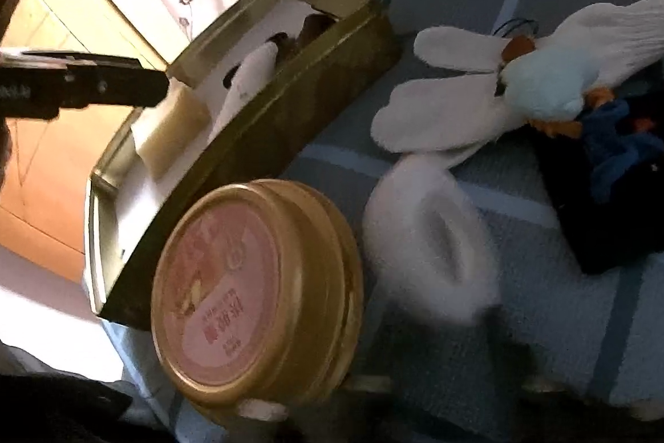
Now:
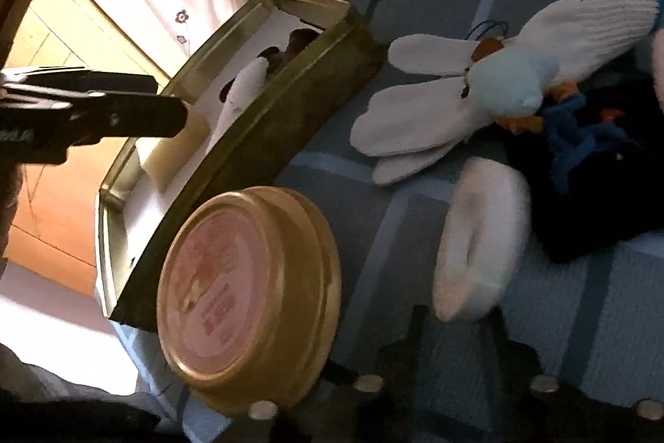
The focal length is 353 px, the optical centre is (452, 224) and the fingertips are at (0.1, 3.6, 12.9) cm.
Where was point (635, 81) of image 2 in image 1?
[662, 92]
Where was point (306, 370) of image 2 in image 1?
[322, 385]
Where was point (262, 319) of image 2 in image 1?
[275, 328]
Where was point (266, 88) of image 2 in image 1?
[278, 74]
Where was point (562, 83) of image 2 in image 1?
[595, 89]
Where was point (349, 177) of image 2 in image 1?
[367, 174]
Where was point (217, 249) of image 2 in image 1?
[221, 247]
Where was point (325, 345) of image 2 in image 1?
[345, 359]
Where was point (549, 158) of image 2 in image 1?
[588, 165]
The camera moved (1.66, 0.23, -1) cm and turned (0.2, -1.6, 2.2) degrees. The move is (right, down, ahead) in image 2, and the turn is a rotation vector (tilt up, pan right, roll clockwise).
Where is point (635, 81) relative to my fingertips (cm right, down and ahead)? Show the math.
Match in image 1: (662, 92)
Lens distortion: too large to triangulate
Depth ≈ 15.9 cm
Right of the camera ≈ 9.8 cm
Down from the camera ≈ -7.6 cm
Offset = (right, down, depth) - fingertips = (9.8, -7.6, 15.9) - (0.1, 3.6, 12.9) = (9.7, -11.2, 3.0) cm
Between the fingers? no
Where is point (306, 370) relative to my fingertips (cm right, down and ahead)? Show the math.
Match in image 1: (322, 385)
Lens distortion: too large to triangulate
Depth ≈ 12.0 cm
Right of the camera ≈ -5.7 cm
Down from the camera ≈ 5.6 cm
Offset = (right, down, depth) - fingertips = (-5.7, 5.6, 12.0) - (0.1, 3.6, 12.9) = (-5.8, 2.0, -0.9) cm
Between the fingers? no
